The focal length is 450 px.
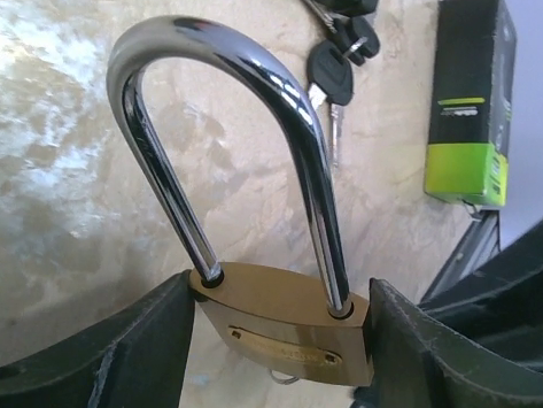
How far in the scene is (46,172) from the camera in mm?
136

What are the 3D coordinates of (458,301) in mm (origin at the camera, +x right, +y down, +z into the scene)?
(79, 41, 181)

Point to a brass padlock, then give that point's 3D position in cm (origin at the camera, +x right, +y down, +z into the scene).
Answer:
(286, 326), at (0.4, 3.4, 12.5)

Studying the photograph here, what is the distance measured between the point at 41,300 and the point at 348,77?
0.632 feet

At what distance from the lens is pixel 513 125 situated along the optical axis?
59.5 cm

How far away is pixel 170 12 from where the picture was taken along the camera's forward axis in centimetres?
16.9

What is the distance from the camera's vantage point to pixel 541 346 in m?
0.16

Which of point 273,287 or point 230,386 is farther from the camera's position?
point 230,386

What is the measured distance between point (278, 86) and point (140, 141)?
1.38 inches

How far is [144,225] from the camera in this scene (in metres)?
0.16

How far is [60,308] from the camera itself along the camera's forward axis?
0.14 metres

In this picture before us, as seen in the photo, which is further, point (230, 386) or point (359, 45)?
point (359, 45)

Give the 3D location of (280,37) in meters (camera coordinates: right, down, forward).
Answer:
(0.005, -0.082, 0.222)

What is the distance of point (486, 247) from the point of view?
0.61 meters

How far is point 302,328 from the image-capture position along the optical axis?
123 mm

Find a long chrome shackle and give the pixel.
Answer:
(219, 62)

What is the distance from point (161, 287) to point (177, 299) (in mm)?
10

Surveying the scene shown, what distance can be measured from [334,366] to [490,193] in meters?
0.32

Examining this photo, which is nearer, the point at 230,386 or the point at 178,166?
the point at 178,166
